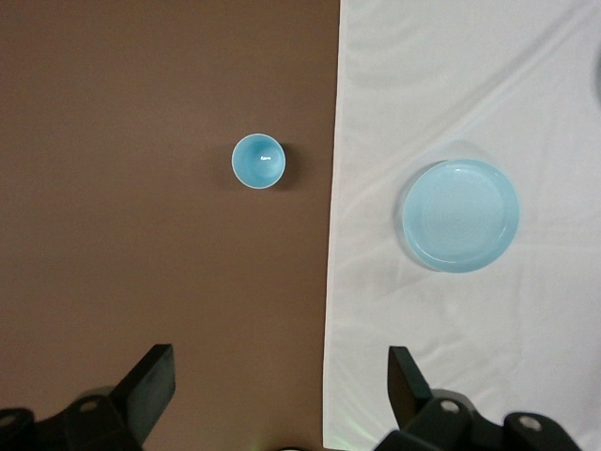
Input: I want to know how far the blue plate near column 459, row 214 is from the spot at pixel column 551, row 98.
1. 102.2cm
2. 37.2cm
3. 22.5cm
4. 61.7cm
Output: 3
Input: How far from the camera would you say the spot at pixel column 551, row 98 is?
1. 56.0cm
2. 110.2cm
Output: 1
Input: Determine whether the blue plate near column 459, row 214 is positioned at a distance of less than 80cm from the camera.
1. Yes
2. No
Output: 1
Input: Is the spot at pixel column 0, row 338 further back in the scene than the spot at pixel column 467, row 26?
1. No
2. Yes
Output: 2
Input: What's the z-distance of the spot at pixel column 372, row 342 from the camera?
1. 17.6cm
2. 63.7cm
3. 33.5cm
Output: 2
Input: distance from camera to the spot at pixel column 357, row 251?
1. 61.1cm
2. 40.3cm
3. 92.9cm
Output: 1
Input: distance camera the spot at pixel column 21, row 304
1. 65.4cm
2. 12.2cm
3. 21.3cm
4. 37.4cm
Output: 1
